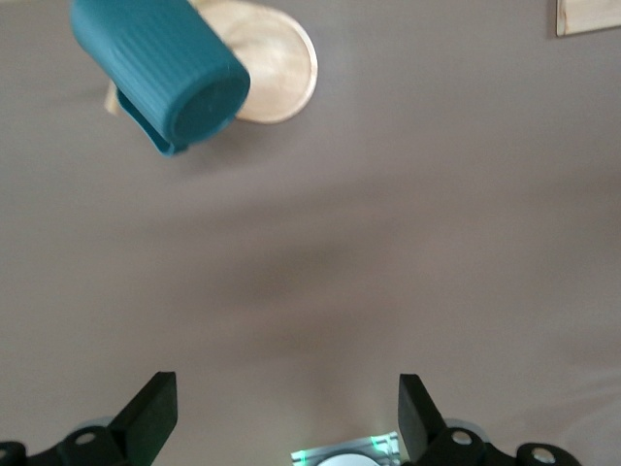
Prompt: checking depth order, point (300, 89) or point (430, 323) nearer the camera?
Response: Point (300, 89) is the nearer one.

Prompt: Are the camera and point (335, 48) separated by more than 200 mm?
Response: yep

Prompt: What's the camera's distance to point (73, 72)?
Response: It's about 461 mm away.

Prompt: Quick check: how far is point (430, 323) from point (335, 48)?
Response: It's about 446 mm.

